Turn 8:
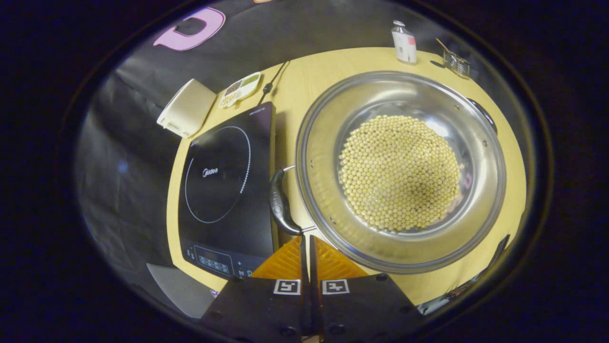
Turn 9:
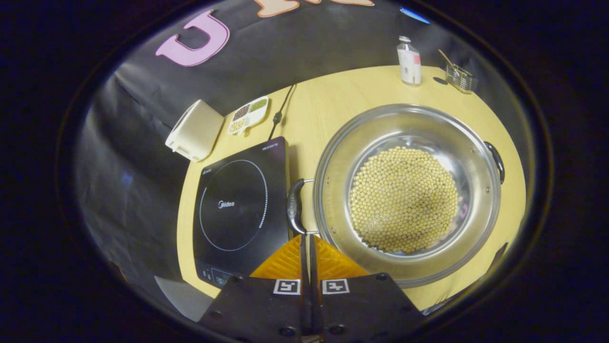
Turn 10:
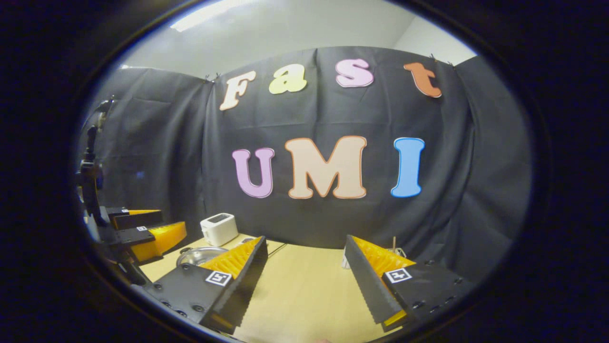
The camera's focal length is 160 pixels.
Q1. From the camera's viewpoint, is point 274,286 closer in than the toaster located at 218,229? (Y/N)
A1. Y

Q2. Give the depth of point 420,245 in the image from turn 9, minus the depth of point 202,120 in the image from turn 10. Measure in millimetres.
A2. -692 mm

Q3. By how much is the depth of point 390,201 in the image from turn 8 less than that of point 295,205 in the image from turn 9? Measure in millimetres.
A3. 38 mm

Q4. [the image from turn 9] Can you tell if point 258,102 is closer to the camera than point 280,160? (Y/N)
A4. N

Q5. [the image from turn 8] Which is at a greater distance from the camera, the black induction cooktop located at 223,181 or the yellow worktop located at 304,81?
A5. The yellow worktop

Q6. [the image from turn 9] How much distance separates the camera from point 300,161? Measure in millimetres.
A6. 308 mm

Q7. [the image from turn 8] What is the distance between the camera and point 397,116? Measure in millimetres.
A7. 206 mm

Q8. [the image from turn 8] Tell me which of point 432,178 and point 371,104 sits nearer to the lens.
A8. Point 432,178

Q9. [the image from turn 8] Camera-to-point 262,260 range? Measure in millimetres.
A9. 158 mm

